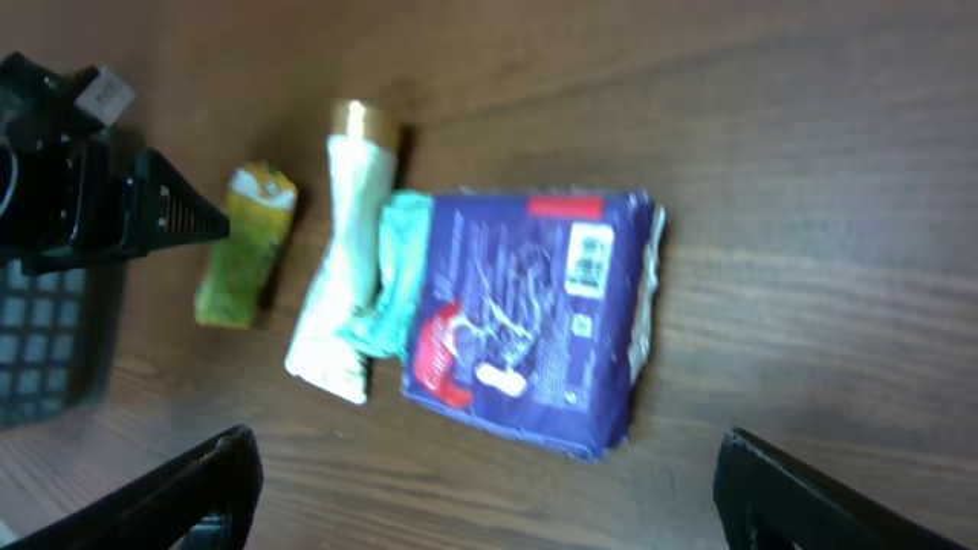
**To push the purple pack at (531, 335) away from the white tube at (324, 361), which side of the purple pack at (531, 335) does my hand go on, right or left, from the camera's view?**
left

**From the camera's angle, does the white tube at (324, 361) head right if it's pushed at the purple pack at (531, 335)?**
yes

